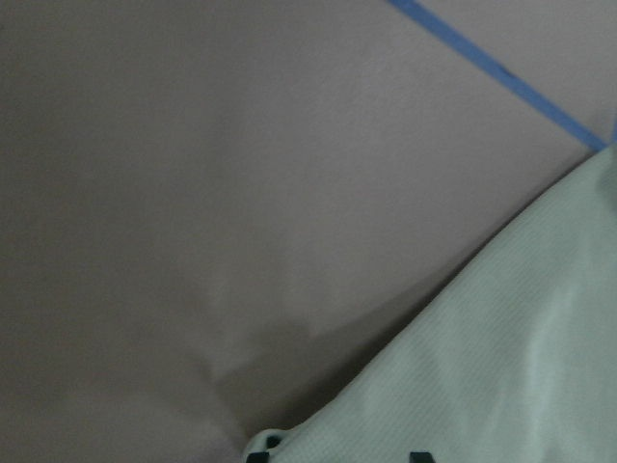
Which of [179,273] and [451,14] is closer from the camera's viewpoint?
[179,273]

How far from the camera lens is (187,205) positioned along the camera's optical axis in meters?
0.17

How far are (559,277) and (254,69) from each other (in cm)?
19.5

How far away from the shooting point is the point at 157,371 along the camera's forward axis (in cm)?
17.0

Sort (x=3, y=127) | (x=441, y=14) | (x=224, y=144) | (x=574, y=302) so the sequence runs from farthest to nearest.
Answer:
(x=574, y=302), (x=441, y=14), (x=224, y=144), (x=3, y=127)

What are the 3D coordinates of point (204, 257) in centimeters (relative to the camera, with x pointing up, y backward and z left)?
(-0.9, -17.7, 4.1)

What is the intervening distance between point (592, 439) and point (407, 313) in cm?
15.1

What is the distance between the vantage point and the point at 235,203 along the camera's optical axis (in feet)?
0.60

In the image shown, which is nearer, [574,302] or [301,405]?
[301,405]

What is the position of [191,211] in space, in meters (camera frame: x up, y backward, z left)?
(0.009, -0.175, 0.046)

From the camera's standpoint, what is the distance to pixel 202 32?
17.7 cm

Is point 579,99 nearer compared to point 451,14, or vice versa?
point 451,14

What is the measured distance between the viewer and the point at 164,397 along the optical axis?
0.563 feet

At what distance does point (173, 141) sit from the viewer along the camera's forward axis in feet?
0.56

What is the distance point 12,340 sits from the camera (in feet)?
0.50

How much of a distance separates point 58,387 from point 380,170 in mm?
156

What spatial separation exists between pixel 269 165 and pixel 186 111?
0.04 meters

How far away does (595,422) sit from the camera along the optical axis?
0.26 meters

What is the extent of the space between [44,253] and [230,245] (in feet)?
0.21

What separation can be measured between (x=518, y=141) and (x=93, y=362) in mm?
227

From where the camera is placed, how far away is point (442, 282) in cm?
22.3

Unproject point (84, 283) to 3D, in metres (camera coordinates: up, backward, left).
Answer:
(-0.017, -0.160, 0.080)

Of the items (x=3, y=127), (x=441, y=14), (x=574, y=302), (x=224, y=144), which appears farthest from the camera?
(x=574, y=302)
